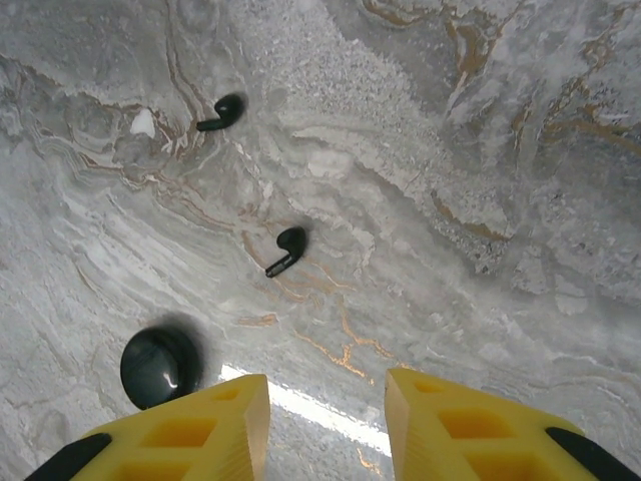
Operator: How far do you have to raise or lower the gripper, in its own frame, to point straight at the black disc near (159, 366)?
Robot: down 82 millimetres
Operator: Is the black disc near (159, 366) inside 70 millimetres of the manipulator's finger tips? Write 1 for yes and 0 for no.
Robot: 0
